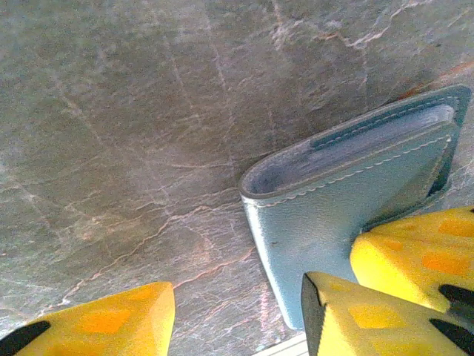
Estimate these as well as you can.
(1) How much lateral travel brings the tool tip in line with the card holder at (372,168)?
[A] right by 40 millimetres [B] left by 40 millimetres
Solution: A
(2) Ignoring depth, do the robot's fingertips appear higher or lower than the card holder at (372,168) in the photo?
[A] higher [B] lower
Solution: B
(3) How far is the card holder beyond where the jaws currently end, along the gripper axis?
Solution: 11 millimetres
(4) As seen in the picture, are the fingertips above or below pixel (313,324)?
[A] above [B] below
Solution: A
